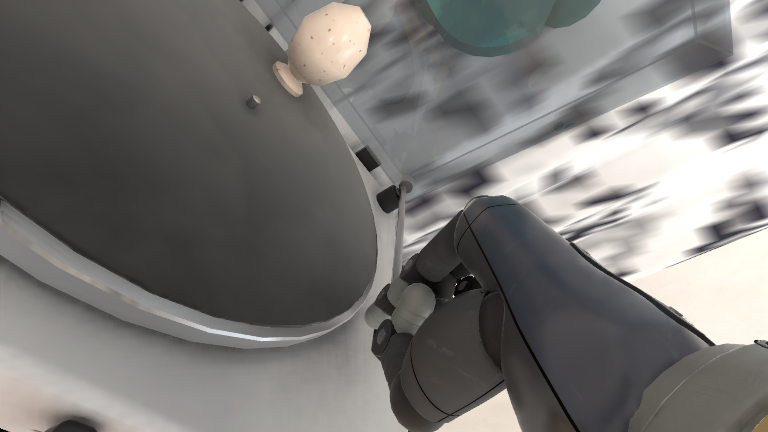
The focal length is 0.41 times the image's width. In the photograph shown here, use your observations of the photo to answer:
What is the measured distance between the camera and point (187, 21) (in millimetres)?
196

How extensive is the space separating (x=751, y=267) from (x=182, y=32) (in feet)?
3.489

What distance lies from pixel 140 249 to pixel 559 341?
12.3 cm

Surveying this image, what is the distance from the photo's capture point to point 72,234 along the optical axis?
9.1 centimetres

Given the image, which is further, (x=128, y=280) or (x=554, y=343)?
(x=128, y=280)

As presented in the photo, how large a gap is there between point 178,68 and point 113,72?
41 mm

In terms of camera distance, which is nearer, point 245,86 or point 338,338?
point 338,338

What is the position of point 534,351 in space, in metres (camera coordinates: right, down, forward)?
(0.034, 0.030, 0.073)

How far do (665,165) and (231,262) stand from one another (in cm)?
57.5

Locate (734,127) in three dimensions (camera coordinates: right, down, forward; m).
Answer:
(0.468, -0.118, 0.438)

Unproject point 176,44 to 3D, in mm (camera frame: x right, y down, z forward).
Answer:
(-111, -92, 175)

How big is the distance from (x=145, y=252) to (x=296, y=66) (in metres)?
0.205

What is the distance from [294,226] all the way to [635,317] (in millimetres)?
158

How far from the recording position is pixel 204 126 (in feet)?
0.532

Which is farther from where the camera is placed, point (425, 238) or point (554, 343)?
point (425, 238)

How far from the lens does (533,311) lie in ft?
0.259

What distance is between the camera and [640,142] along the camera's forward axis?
465 mm

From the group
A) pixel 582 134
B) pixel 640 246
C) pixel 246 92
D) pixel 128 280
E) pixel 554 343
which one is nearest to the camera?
pixel 554 343

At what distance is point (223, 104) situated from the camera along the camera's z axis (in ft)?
0.609

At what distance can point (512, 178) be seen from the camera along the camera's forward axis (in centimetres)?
47.4

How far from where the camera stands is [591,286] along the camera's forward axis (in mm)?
78

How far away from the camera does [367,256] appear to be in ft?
0.825

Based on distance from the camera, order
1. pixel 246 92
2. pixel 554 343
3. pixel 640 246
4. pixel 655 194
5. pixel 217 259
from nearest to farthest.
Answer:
1. pixel 554 343
2. pixel 217 259
3. pixel 246 92
4. pixel 655 194
5. pixel 640 246
